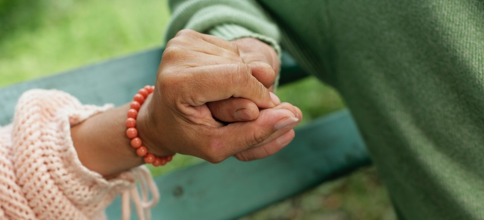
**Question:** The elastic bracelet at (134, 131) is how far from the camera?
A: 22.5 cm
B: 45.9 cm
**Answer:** B

